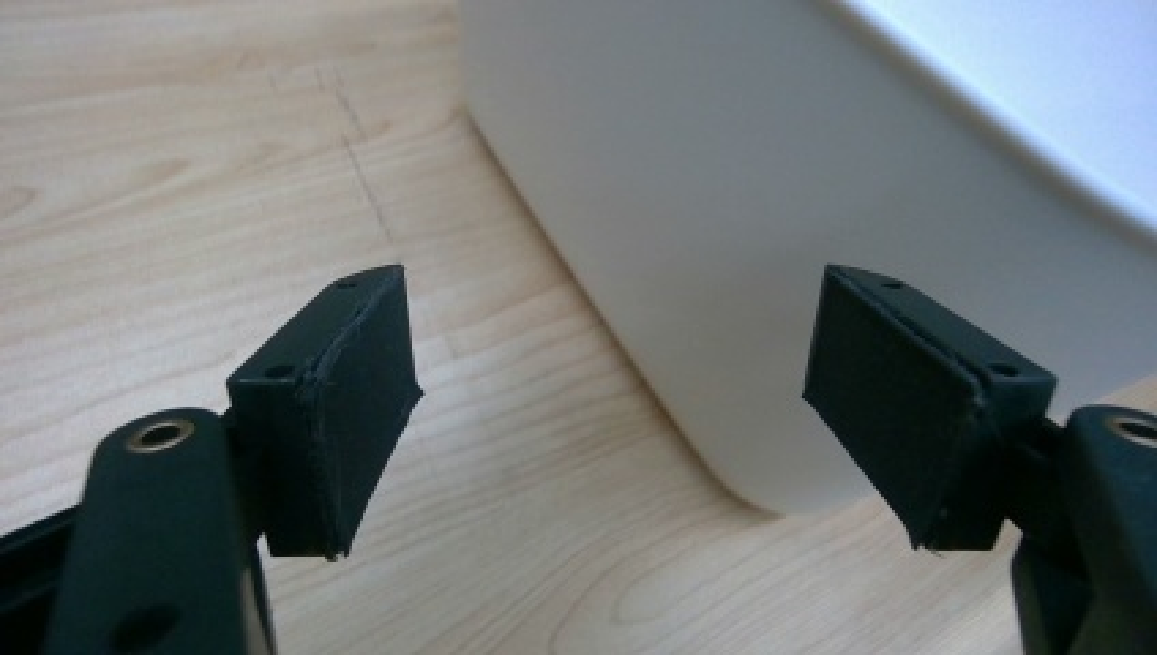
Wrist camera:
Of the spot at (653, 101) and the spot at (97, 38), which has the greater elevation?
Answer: the spot at (653, 101)
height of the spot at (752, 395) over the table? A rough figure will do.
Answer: 0.05 m
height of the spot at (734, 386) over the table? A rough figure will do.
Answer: 0.04 m
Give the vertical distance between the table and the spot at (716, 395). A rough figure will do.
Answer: 0.03 m
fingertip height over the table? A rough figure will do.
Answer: 0.11 m
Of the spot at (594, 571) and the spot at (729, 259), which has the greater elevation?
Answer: the spot at (729, 259)
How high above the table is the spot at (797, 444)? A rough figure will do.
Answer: 0.05 m
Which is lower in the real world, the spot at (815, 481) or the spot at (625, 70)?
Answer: the spot at (815, 481)
